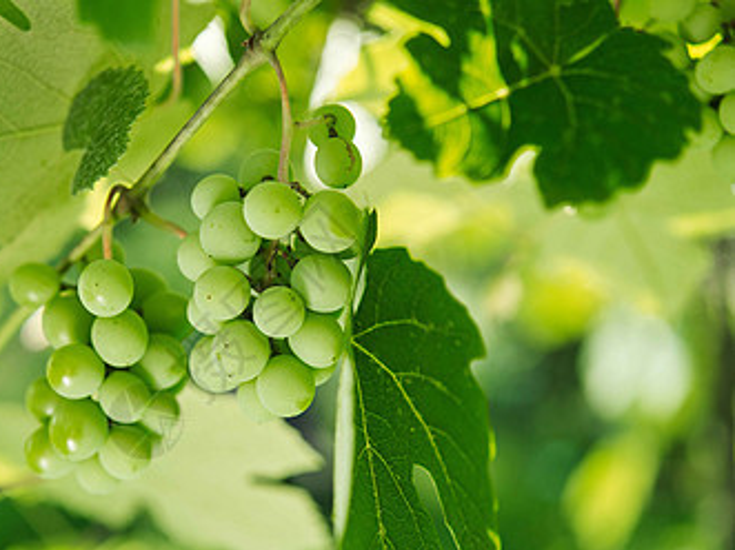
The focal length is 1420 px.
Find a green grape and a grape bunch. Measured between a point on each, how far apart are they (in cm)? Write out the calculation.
Green grape: at (331, 222), depth ≈ 37.5 cm
Grape bunch: at (272, 278), depth ≈ 39.4 cm
Offset in the image plane ≈ 2.1 cm
Depth offset = 39.4 - 37.5 = 1.9 cm
Straight-line distance = sqrt(offset in the image plane^2 + depth offset^2) = sqrt(2.1^2 + 1.9^2) = 2.8 cm
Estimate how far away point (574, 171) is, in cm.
47.3
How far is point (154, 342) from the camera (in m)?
0.432
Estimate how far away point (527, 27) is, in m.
0.454
